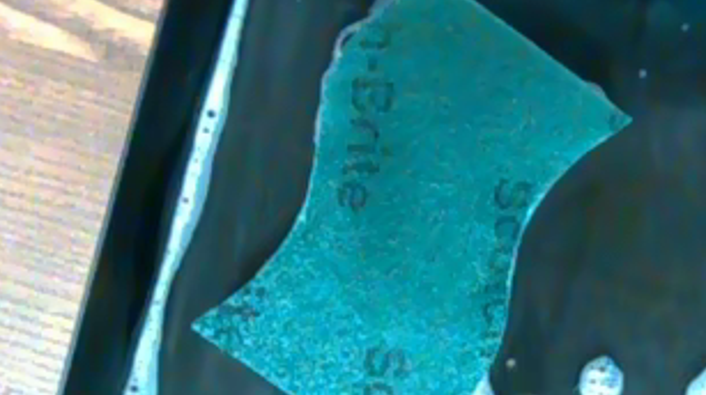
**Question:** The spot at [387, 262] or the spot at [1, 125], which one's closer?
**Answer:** the spot at [387, 262]

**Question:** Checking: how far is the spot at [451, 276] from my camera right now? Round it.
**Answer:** 20 cm

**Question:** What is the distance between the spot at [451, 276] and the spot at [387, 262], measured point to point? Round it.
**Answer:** 2 cm

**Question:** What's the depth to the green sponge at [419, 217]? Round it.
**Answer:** 20 cm

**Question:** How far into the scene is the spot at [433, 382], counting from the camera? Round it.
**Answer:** 20 cm

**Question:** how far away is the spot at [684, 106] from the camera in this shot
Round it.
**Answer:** 22 cm

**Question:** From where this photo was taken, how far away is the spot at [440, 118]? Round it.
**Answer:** 20 cm

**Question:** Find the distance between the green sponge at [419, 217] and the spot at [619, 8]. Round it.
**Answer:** 9 cm

